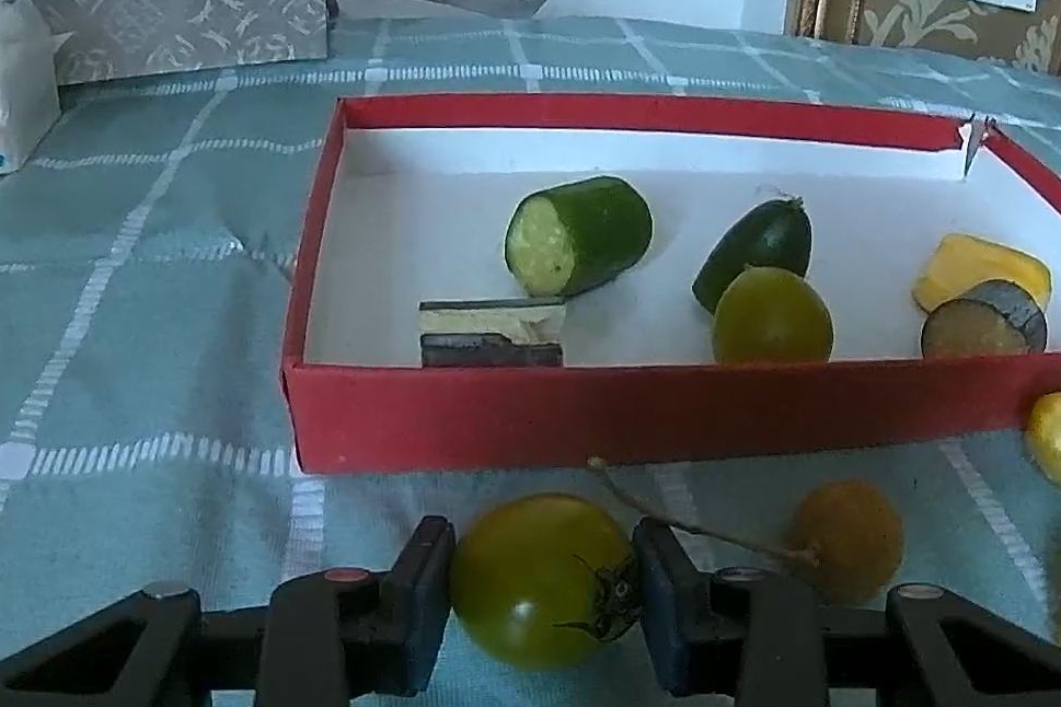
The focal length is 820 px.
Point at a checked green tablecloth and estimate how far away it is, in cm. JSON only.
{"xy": [59, 324], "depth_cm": 23.9}
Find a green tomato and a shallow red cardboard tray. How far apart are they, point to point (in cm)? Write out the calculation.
Green tomato: pixel (541, 578), depth ≈ 12.9 cm
Shallow red cardboard tray: pixel (661, 417), depth ≈ 19.6 cm
Offset across the image ≈ 3.5 cm
Depth offset = 19.6 - 12.9 = 6.7 cm
Distance = √(offset across the image² + depth offset²) = √(3.5² + 6.7²) = 7.6 cm
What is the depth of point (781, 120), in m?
0.361
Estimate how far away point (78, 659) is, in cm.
7.8
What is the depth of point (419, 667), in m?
0.101
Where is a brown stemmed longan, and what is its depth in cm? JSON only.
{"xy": [848, 537], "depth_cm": 16.7}
